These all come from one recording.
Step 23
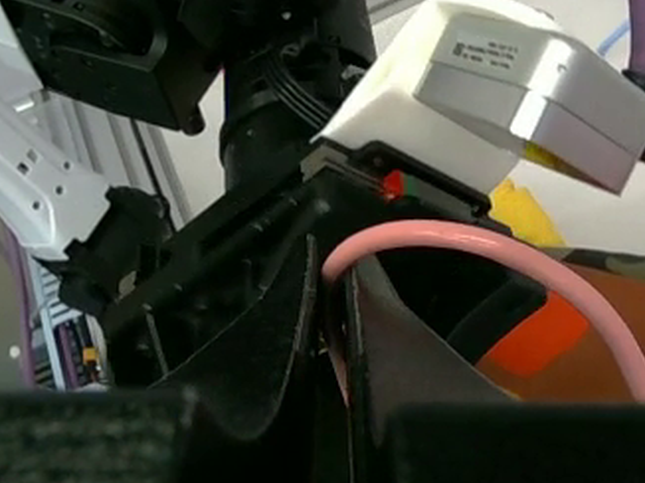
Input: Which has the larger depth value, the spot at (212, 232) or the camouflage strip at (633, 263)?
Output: the camouflage strip at (633, 263)
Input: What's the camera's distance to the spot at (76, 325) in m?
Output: approximately 0.681 meters
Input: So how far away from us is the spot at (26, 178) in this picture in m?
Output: approximately 0.509 meters
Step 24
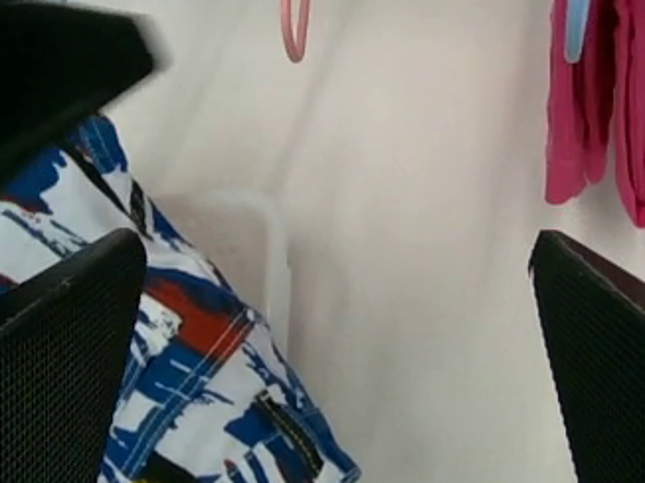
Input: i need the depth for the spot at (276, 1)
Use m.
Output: approximately 0.760 meters
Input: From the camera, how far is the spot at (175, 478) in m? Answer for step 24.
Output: approximately 0.386 meters
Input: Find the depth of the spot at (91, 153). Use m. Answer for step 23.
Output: approximately 0.779 meters
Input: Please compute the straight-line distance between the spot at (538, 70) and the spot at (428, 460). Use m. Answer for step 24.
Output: approximately 0.323 meters
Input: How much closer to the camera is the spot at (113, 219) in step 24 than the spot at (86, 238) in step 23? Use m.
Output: 0.102 meters
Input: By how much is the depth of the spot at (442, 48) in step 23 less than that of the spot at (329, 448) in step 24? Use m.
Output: 0.216 meters
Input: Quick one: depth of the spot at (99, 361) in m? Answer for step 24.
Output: approximately 0.127 meters
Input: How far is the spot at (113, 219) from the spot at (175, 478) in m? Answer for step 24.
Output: approximately 0.145 meters
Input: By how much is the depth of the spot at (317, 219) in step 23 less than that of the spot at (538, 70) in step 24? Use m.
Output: 0.444 meters
